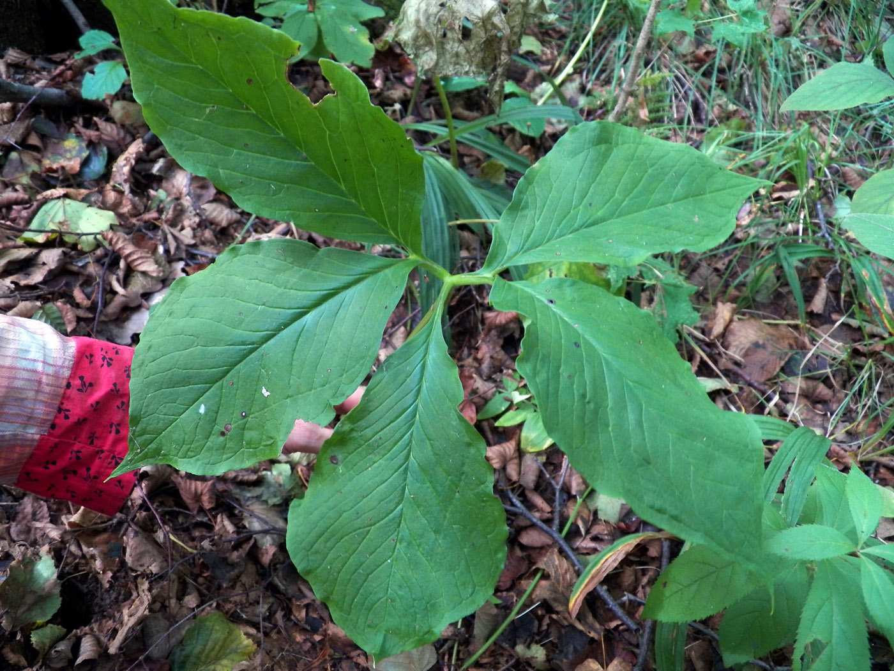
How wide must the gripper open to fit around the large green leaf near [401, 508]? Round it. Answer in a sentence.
From the image, the width of the large green leaf near [401, 508] is estimated at 12 cm.
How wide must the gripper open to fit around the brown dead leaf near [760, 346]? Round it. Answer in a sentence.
From the image, the width of the brown dead leaf near [760, 346] is estimated at 5 cm.
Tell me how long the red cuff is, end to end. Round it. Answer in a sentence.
The longest side of the red cuff is approximately 11 cm.
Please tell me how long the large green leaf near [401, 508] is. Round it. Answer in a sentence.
End to end, the large green leaf near [401, 508] spans about 20 cm.
